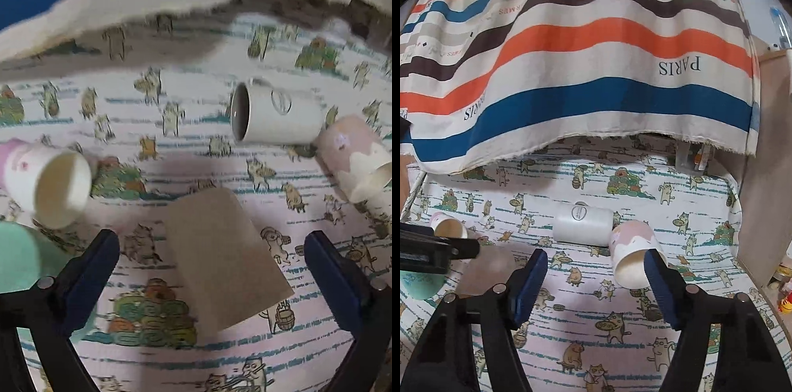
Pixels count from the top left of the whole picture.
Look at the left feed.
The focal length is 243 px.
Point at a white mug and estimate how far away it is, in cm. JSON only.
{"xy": [274, 113], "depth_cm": 28.3}
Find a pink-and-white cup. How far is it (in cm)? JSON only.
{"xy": [355, 157], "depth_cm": 24.8}
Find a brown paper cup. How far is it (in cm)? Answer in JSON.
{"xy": [222, 256], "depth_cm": 15.5}
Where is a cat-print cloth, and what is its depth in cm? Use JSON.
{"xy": [171, 366], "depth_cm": 14.5}
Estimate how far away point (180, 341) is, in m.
0.162
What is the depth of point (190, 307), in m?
0.184
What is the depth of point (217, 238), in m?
0.164
